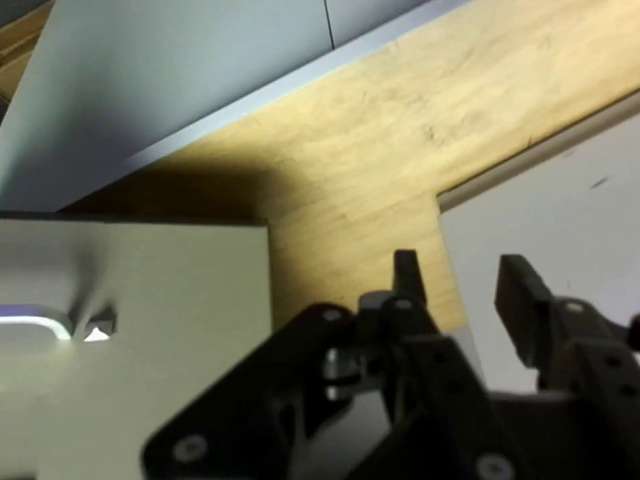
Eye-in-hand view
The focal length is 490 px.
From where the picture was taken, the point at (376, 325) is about 0.125 m away.
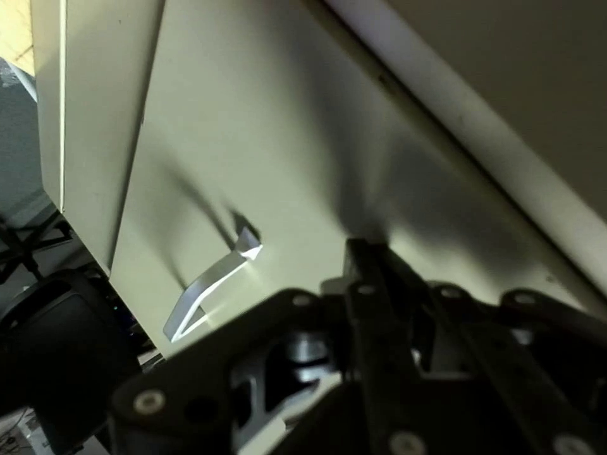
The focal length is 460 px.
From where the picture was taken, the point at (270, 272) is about 0.228 m away.
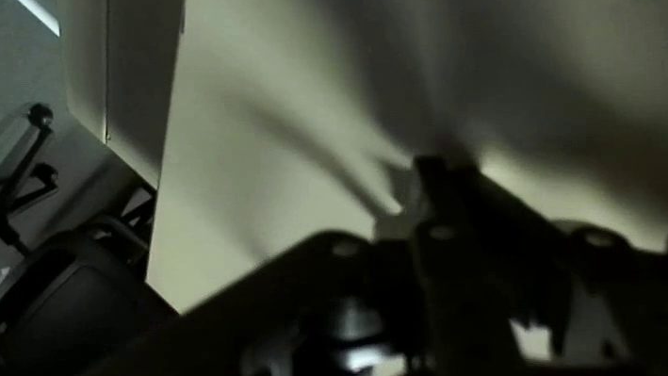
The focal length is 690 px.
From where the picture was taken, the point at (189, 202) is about 0.281 m away.
